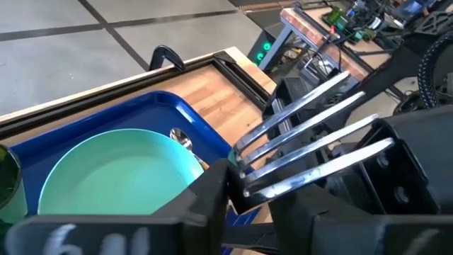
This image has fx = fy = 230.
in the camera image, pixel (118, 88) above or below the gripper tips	above
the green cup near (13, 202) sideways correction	left by 0.21 m
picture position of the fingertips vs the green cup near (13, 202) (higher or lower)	higher
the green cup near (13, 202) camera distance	0.21 m
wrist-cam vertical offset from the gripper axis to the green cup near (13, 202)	down by 0.08 m
